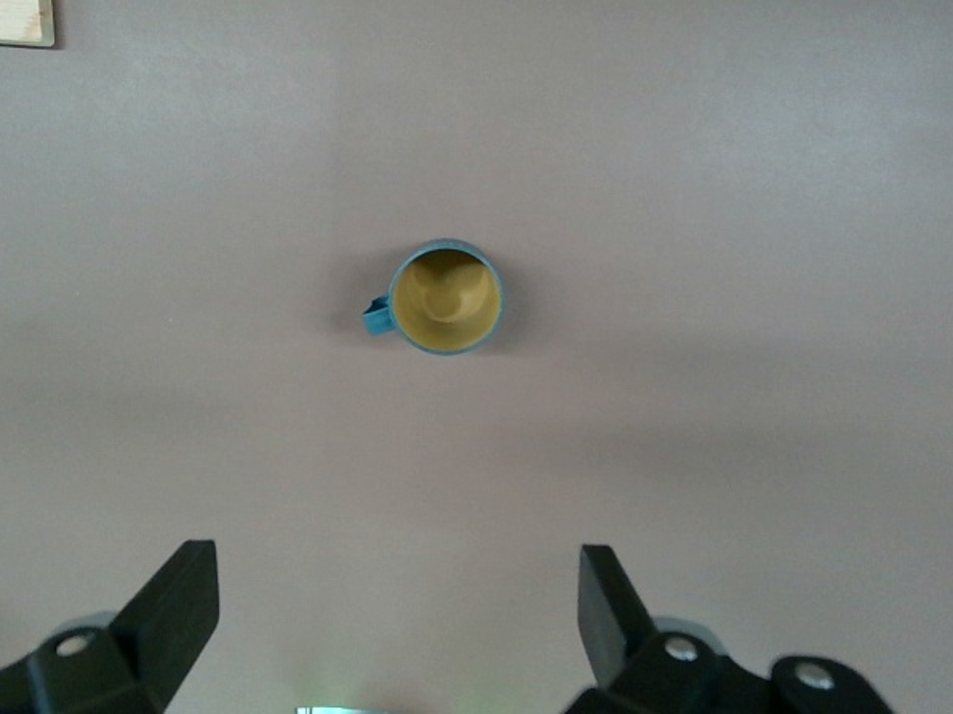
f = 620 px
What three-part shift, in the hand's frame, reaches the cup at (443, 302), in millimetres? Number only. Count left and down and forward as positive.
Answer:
[-13, -42, 383]
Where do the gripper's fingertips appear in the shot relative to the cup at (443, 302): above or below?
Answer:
below
